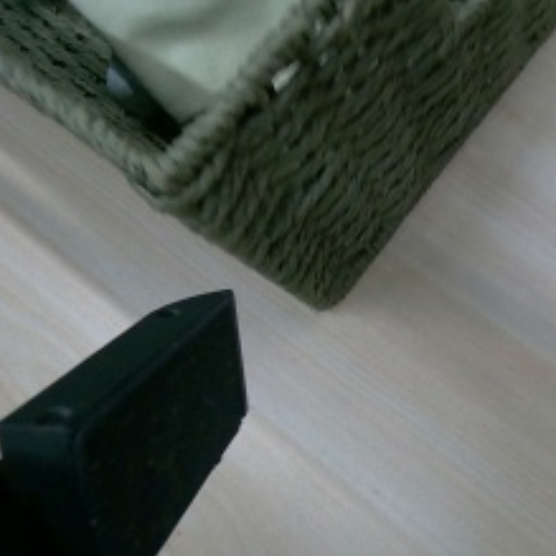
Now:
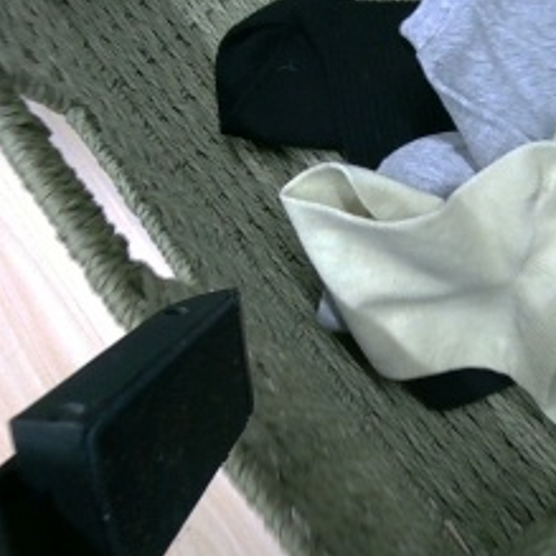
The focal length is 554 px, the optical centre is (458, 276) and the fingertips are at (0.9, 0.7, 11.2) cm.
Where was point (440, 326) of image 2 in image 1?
[224, 58]
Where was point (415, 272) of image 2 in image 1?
out of view
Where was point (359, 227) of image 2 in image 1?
out of view
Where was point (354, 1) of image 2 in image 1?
out of view
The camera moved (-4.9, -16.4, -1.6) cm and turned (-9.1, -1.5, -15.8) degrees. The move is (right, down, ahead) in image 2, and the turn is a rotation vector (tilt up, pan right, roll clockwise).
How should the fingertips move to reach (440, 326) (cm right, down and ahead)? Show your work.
In image 1: (224, 58)
Lens distortion: small
Without the rotation = (224, 58) rotated by (9.1, 1.5, 15.8) degrees = (307, -108)
Parallax in y = -108 - 326 = -434 px
Pixels from centre = -108 - 276 = -384 px
Depth = (focal length * move down - pixels from centre * move ahead) / parallax = (554 * (-16.4) - (-384) * (-1.6)) / (-434) = (-9085.6 - 614.4) / (-434) = -9700 / (-434) = 22.4 cm
Right of the camera = (x - centre x) * depth / focal length = (440 - 458) * 22.4 / 554 = -0.7 cm
Down from the camera = (y - centre y) * depth / focal length = (326 - 276) * 22.4 / 554 = 2.0 cm
From the fingertips = (right, down, depth) - fingertips = (-0.7, 2.0, 22.4) - (0.9, 0.7, 11.2) = (-1.6, 1.3, 11.2) cm
If I closed now, would that point be between the fingertips? no
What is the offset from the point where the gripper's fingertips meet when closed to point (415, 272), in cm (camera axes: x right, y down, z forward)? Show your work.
In image 1: out of view, so can't triangulate
Estimated depth ≈ 20.9 cm
Right of the camera = (x - centre x) * depth / focal length = (415 - 458) * 20.9 / 554 = -1.6 cm
Down from the camera = (y - centre y) * depth / focal length = (272 - 276) * 20.9 / 554 = -0.2 cm
From the fingertips = (right, down, depth) - fingertips = (-1.6, -0.2, 20.9) - (0.9, 0.7, 11.2) = (-2.5, -0.9, 9.7) cm
If I closed now, would that point be between the fingertips? no
